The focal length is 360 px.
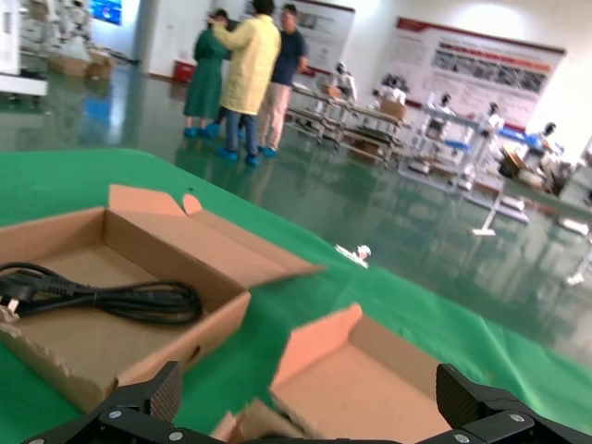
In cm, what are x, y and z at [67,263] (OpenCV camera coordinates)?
(-27.9, 4.8, 43.6)

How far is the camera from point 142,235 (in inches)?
18.16

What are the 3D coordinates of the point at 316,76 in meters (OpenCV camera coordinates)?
(0.304, -2.369, 5.811)

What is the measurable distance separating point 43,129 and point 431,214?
3.604 m

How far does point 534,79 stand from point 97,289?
543.3 cm

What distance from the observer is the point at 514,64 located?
4.514 metres

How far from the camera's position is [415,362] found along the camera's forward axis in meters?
0.427

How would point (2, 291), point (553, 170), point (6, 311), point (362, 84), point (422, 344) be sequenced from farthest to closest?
point (362, 84), point (553, 170), point (422, 344), point (2, 291), point (6, 311)

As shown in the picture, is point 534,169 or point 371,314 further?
point 534,169

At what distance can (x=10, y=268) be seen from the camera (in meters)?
0.381

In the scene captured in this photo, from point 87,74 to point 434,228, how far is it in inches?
214.25

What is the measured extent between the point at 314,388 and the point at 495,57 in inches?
215.62

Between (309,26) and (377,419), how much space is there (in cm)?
644.9

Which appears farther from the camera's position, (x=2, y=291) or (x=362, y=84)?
(x=362, y=84)

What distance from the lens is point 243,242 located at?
1.992 feet

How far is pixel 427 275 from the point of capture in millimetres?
2305

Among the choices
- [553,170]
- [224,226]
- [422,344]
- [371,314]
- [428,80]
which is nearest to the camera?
[422,344]

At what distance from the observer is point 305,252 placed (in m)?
0.646

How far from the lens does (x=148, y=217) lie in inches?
21.01

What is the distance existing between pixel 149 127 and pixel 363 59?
11.130 ft

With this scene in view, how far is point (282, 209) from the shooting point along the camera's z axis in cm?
274.2

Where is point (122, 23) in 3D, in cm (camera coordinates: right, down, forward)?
(-279.8, -319.5, 572.1)

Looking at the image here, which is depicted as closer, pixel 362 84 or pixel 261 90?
pixel 261 90
